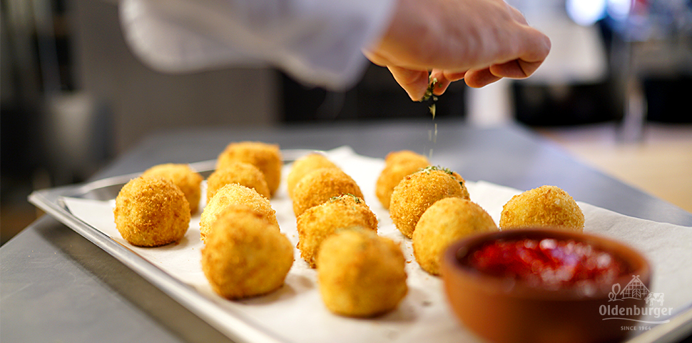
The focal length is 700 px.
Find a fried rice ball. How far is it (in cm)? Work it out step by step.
Pixel: (245, 254)
Endpoints: (225, 209), (264, 294)
Size in pixels = √((264 − 225)² + (294 − 209)²) = 94 px
Physical size ≈ 4.4 cm
Distance = focal length × physical size ÷ size in pixels = 700 × 4.4 ÷ 94 = 32.8 cm
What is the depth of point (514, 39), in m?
0.361
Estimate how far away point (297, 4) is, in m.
0.275
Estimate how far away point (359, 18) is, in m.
0.285
